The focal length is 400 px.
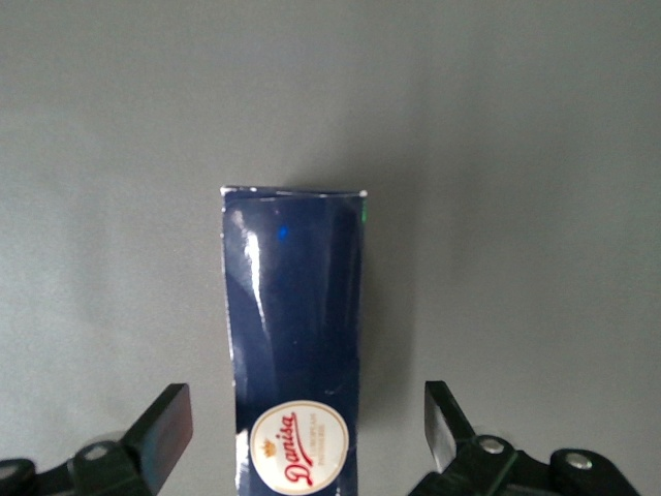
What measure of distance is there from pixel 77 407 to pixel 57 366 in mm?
24

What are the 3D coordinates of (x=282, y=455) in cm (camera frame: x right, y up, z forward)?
(-1.7, -6.6, 13.1)

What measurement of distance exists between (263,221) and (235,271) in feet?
0.060

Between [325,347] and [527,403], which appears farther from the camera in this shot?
[527,403]

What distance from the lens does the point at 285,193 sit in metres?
0.119

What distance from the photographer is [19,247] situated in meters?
0.193

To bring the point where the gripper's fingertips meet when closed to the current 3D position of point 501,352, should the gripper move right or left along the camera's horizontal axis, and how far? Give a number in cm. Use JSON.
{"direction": "right", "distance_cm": 10.4}

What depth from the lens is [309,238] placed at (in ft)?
0.393

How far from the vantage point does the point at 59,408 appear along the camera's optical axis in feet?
0.675

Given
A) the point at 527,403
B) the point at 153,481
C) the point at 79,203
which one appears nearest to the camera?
the point at 153,481

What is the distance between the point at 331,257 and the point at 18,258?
169mm

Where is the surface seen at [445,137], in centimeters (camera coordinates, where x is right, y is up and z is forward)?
(5.6, 5.8, 20.1)

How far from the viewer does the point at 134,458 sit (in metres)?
0.111

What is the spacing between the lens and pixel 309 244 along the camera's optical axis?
12.0cm

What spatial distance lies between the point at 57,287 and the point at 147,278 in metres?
0.045

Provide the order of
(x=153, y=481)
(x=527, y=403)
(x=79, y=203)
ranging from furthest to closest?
(x=527, y=403), (x=79, y=203), (x=153, y=481)

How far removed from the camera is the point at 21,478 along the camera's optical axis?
0.095 metres

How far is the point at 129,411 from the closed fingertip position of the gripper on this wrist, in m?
0.108

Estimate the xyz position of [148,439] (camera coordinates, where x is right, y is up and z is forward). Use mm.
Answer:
(-54, -54, 115)

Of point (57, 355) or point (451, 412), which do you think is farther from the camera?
point (57, 355)

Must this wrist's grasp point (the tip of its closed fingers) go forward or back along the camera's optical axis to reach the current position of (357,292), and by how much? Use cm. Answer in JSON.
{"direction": "back", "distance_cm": 3.5}

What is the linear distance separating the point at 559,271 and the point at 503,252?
33 millimetres

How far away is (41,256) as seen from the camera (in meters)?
0.194

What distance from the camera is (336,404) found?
13.0 centimetres

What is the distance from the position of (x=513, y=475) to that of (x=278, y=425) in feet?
0.229

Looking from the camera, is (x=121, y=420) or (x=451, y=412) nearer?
(x=451, y=412)

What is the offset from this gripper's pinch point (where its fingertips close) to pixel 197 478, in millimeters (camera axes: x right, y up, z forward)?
(-61, -69, 52)
